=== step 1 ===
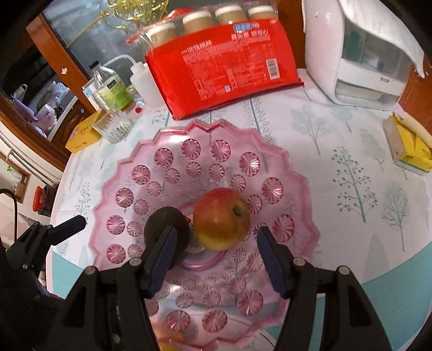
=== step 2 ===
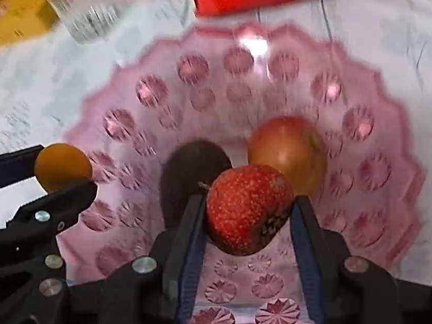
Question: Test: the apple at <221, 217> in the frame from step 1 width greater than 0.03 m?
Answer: Yes.

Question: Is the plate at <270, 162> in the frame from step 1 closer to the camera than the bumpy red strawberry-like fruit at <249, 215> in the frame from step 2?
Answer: No.

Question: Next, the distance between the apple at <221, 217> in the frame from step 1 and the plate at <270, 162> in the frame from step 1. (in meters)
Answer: About 0.080 m.

